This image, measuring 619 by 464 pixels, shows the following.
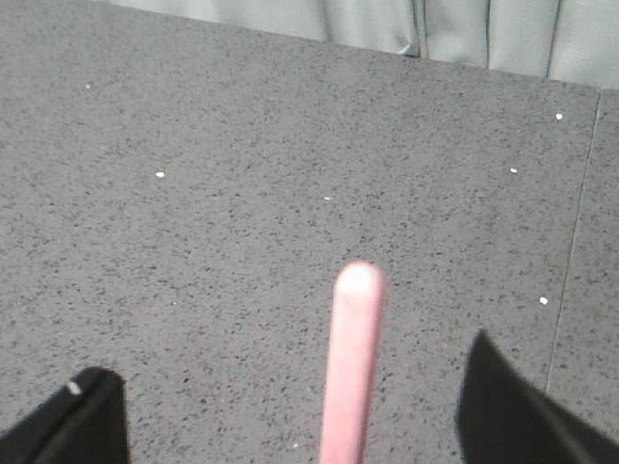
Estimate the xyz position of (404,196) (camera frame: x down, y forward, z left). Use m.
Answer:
(-0.024, 0.420, -0.065)

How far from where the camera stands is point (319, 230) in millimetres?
398

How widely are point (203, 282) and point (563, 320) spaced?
207 mm

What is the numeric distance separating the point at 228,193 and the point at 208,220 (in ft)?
0.095

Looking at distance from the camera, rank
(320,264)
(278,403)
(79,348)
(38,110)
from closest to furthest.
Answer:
1. (278,403)
2. (79,348)
3. (320,264)
4. (38,110)

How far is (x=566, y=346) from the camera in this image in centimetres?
33.4

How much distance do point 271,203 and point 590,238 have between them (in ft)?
0.667

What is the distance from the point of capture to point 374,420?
30.4 cm

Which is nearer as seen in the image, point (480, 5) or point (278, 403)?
point (278, 403)

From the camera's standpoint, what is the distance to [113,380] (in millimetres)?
106

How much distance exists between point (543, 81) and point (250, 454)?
387 millimetres

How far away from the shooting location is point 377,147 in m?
0.458

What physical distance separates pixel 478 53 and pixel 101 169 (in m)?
0.322

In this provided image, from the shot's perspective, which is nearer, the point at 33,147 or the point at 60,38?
the point at 33,147

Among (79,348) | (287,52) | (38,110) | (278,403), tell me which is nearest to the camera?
(278,403)

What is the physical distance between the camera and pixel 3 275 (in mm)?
374

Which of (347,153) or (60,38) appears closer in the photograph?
(347,153)

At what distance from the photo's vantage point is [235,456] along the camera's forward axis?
11.46 inches

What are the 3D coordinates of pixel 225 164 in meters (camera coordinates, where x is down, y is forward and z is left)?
(-0.050, 0.448, 0.062)

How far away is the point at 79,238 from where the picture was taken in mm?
396

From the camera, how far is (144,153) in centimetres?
45.9

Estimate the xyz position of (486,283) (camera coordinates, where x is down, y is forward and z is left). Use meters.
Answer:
(0.031, 0.365, -0.104)

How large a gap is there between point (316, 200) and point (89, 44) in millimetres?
311
